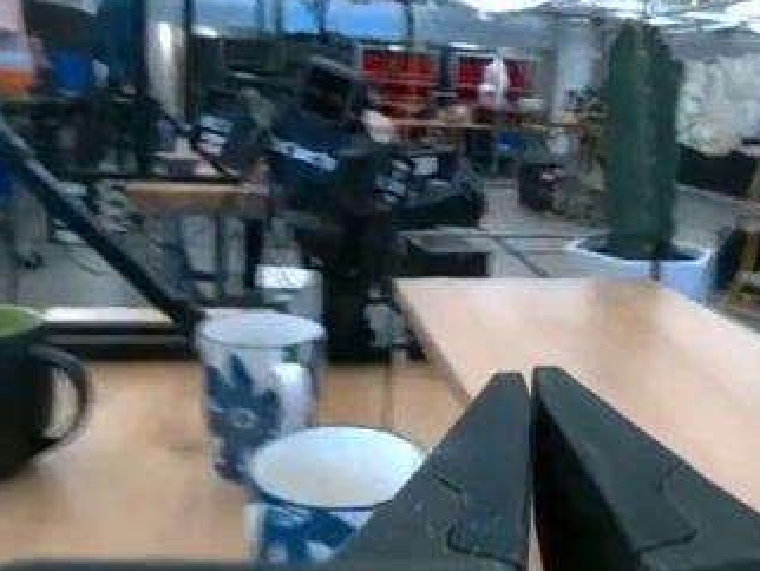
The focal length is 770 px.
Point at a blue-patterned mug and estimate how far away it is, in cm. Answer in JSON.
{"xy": [263, 352], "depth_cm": 49.7}
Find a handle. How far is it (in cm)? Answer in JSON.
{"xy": [41, 352], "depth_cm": 51.8}
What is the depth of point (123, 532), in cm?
47.0
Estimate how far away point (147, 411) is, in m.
0.641
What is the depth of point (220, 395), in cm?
51.6
